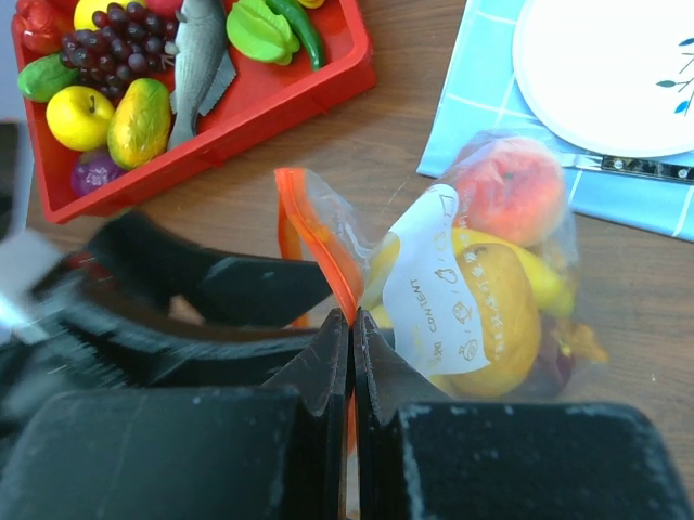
Q1. Find which of pixel column 514, row 85 and pixel column 108, row 320 lies farther from the camera.
A: pixel column 514, row 85 B: pixel column 108, row 320
A1. A

Q2. I'd like to know which is nearer the camera: pixel column 500, row 86 or pixel column 336, row 108.
A: pixel column 336, row 108 B: pixel column 500, row 86
A2. B

Q3. At what distance from the camera does pixel column 373, row 67 appear?
A: 0.445m B: 0.229m
A3. A

Q4. Find the depth of pixel column 251, row 66.
A: 2.753m B: 1.555m C: 0.878m D: 0.496m
A4. D

Q5. If I'm looking through this camera, how far away is pixel column 230, row 238?
A: 0.291m B: 0.869m C: 0.503m
A5. C

